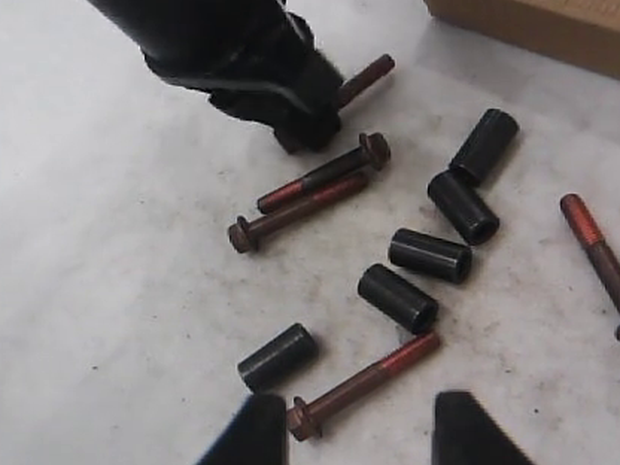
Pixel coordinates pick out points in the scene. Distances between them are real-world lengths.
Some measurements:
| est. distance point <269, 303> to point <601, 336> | 6.1 inches |
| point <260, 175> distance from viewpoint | 15.7 inches |
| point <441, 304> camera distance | 12.7 inches |
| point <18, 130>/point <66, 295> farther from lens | point <18, 130> |
